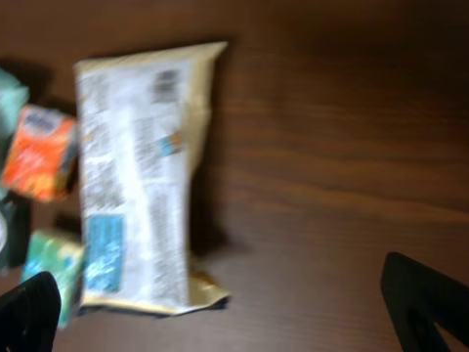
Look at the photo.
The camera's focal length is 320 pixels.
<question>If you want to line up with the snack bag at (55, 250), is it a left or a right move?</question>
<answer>Left.</answer>
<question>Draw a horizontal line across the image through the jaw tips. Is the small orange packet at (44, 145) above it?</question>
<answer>Yes.</answer>
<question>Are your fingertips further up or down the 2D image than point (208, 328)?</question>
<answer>Up.</answer>
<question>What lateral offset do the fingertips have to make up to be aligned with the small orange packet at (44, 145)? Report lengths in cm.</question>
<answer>Left by 14.0 centimetres.</answer>
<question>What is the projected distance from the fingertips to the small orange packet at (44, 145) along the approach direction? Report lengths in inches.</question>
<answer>Approximately 7.0 inches.</answer>
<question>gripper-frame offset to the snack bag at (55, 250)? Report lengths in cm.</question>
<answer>Left by 13.2 centimetres, then down by 9.8 centimetres, then forward by 14.3 centimetres.</answer>
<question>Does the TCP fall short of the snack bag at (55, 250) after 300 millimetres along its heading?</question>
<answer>No.</answer>
